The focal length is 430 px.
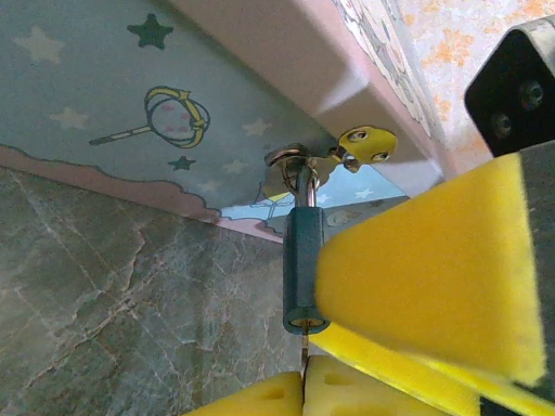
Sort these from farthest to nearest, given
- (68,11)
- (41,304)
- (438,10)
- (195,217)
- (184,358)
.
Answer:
(438,10)
(195,217)
(184,358)
(41,304)
(68,11)

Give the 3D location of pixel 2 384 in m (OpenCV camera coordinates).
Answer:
(-0.051, 0.033, 0.080)

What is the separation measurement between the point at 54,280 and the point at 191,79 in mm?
54

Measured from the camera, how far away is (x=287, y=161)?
114mm

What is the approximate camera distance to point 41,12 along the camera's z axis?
65 mm

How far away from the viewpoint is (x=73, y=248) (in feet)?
0.34

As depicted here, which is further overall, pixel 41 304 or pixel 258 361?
pixel 258 361

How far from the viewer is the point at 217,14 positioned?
2.57 inches

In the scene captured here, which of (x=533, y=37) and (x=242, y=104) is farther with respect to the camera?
(x=533, y=37)

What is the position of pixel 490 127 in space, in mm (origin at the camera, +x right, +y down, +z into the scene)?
(77, -29, 152)

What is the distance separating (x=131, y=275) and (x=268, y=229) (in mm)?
61

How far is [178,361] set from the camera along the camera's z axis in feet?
0.38

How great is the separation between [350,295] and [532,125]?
97 millimetres

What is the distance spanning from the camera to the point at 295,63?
3.04 inches

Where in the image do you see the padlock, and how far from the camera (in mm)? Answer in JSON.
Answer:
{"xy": [304, 273], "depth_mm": 95}

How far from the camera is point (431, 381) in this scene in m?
0.11

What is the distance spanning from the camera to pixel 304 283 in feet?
0.31

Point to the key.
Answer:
[306,346]

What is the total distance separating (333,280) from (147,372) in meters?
0.06
